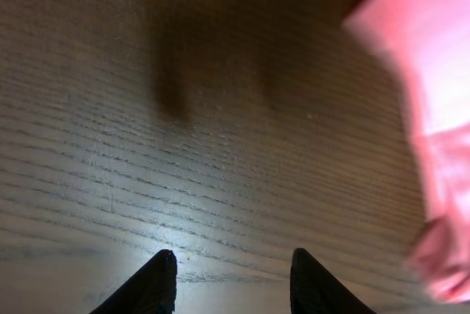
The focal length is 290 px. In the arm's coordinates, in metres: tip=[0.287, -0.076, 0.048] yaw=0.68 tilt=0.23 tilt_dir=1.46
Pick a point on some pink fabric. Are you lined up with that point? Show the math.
Pink fabric: pixel (439, 38)
Spot straight below the gripper: (207, 190)
Offset right in the picture ≈ 0.116 m
Offset up in the picture ≈ 0.077 m
Picture right, in the arm's axes = (cos(yaw), sin(yaw)) = (cos(0.68), sin(0.68)) = (0.778, 0.629)
Picture up, in the arm's axes = (-sin(yaw), cos(yaw)) = (-0.629, 0.778)
Move = offset right × picture right + offset up × picture up = 0.116 × (0.778, 0.629) + 0.077 × (-0.629, 0.778) = (0.042, 0.133) m
Target = tip + move = (0.287, -0.076) + (0.042, 0.133) = (0.329, 0.057) m
Length of the move = √(0.042² + 0.133²) = 0.139 m
Lined up (within 0.02 m)? 0.139 ≥ 0.02, so no
